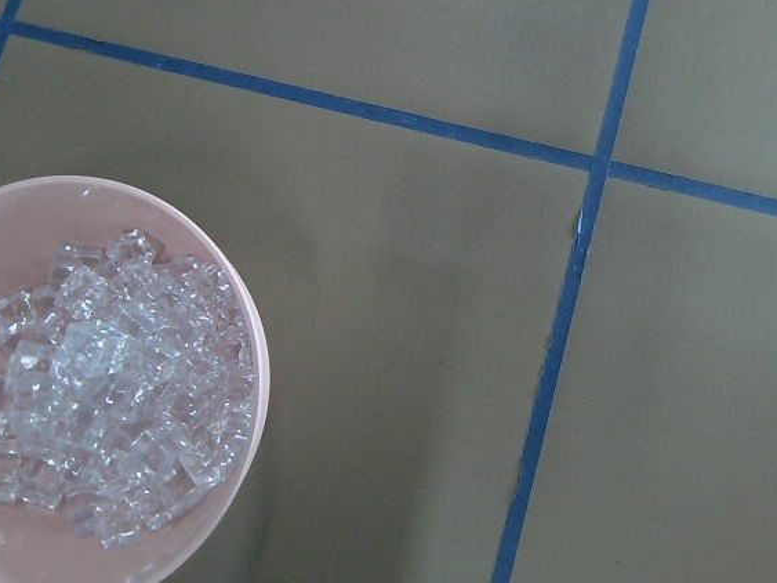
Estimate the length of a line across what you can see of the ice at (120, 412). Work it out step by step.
Actual size ≈ 16.6 cm
Edges: (120, 235), (120, 546)
Size in the image = 546 - 235 = 311 px
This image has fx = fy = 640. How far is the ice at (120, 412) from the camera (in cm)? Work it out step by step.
Depth = focal length × actual size / size in the image = 640 × 16.6 / 311 = 34.2 cm
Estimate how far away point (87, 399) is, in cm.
34.0
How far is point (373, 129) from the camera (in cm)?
40.2
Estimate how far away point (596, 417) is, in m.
0.370
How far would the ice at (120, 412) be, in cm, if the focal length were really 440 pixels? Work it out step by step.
Depth = focal length × actual size / size in the image = 440 × 16.6 / 311 = 23.5 cm
